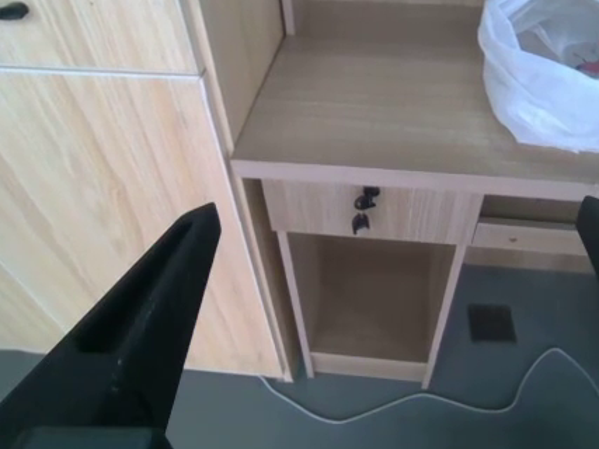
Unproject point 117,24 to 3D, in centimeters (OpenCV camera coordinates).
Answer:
(-16.2, -18.0, 44.1)

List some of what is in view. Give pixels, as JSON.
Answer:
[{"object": "bag", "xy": [592, 68]}]

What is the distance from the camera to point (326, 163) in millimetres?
519

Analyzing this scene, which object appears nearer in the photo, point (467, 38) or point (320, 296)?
point (467, 38)

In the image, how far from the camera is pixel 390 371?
0.930m

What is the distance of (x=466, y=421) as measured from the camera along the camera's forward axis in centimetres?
89.6

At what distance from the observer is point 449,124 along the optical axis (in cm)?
55.1

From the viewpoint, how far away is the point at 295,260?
0.714 m

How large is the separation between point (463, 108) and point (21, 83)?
492mm

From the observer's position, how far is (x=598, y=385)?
0.909 metres

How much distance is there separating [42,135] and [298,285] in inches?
15.76

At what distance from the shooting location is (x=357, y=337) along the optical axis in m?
0.929

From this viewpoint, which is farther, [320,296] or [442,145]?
[320,296]

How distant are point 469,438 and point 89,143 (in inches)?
32.95

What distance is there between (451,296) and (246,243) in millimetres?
324

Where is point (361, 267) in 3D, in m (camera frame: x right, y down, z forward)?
(0.141, 0.097, 1.029)

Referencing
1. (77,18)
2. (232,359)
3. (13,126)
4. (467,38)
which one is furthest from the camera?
(232,359)

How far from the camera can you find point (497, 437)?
0.871 m
